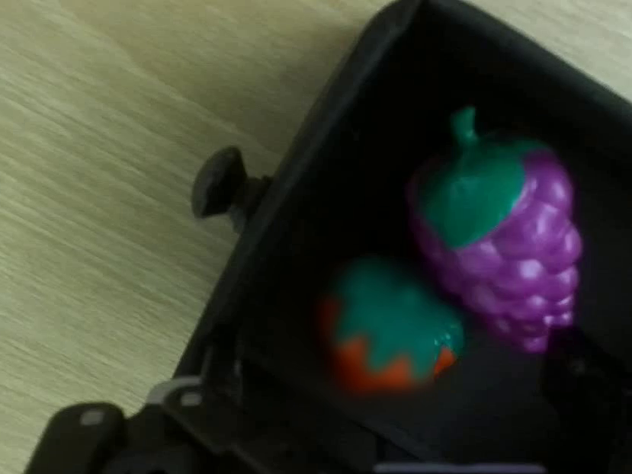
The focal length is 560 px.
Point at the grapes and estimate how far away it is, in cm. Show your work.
Location: (520, 259)
Endpoints: (459, 300), (556, 155)
Span in the image = sqrt((556 - 459)^2 + (300 - 155)^2) = 174 px
Actual span ≈ 4.7 cm
Depth = focal length * actual span / span in the image = 560 * 4.7 / 174 = 15.1 cm
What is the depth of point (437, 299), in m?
0.171
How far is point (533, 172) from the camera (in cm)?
14.2
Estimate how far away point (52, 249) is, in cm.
22.3
